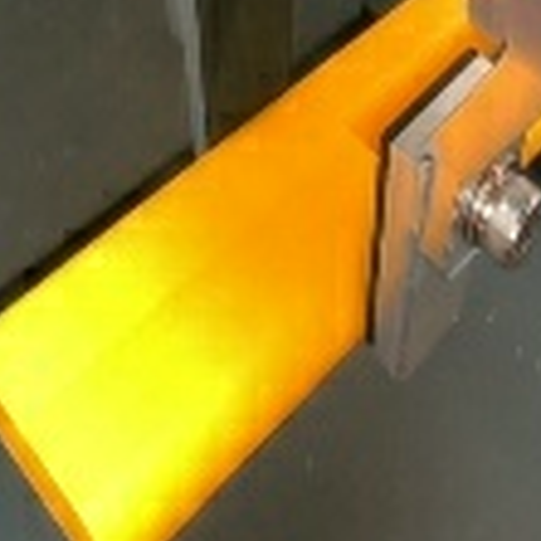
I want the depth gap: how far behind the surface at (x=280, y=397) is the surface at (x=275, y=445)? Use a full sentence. With the surface at (x=280, y=397) set to zero depth, the surface at (x=275, y=445) sits at 10.7 cm.
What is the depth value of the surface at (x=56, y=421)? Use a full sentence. The surface at (x=56, y=421) sits 11.8 cm from the camera.
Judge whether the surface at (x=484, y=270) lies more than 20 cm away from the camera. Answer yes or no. yes
